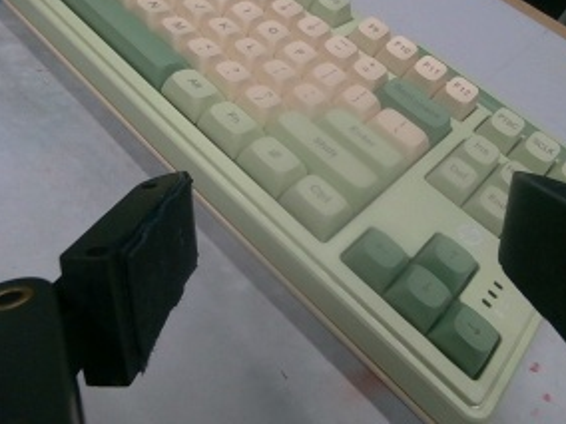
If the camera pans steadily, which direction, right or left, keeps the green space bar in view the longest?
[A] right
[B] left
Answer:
[B]
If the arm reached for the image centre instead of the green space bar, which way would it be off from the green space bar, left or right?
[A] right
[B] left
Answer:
[A]
